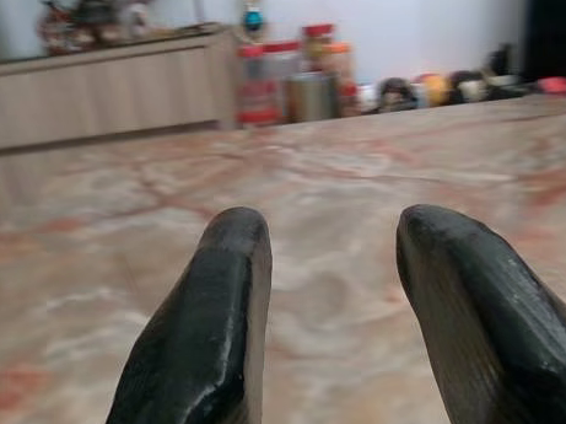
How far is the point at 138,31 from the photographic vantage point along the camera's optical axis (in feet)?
3.825

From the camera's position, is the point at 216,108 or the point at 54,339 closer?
the point at 54,339

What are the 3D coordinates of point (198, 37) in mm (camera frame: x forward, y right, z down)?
(925, -160, -329)

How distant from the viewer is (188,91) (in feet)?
3.164

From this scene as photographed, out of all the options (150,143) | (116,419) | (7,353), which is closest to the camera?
(116,419)

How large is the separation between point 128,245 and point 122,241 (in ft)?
0.039

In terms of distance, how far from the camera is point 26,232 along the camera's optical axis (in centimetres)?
55.2

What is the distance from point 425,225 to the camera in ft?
0.292

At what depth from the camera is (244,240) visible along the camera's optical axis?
0.083 meters

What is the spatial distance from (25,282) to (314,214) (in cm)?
27.6

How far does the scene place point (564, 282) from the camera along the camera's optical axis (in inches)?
13.73

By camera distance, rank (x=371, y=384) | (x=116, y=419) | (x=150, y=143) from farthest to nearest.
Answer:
(x=150, y=143) > (x=371, y=384) > (x=116, y=419)

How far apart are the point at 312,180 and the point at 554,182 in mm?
260

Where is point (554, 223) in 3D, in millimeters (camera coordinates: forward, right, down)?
(428, 234, 9)

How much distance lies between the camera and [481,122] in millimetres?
817

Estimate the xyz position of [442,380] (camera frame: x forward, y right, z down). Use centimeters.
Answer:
(8.3, 2.6, 2.8)

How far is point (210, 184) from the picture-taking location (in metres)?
0.632

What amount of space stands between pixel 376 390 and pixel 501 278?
0.755ft

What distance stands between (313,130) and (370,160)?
206 millimetres

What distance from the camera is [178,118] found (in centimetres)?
98.7

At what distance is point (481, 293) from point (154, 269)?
0.398m

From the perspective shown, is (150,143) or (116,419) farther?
(150,143)

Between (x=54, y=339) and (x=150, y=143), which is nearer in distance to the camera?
(x=54, y=339)
